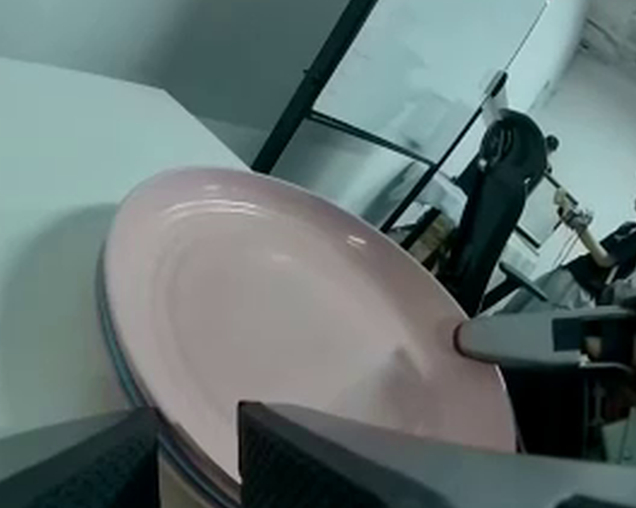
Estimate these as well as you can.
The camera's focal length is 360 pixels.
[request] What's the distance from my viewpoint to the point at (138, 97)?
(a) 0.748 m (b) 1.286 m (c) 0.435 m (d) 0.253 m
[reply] c
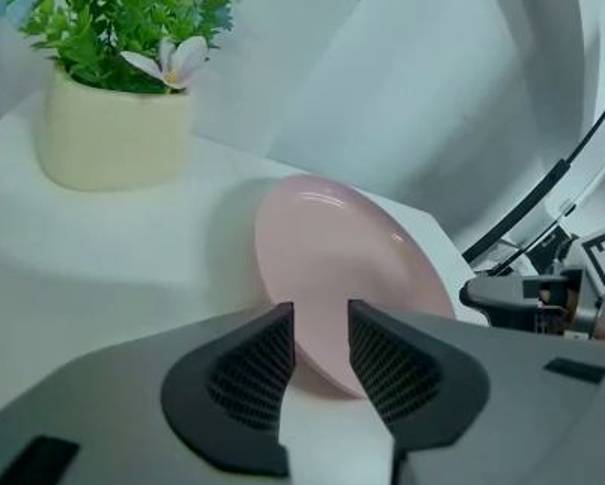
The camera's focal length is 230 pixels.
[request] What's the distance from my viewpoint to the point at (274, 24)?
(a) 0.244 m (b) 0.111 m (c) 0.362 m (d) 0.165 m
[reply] d
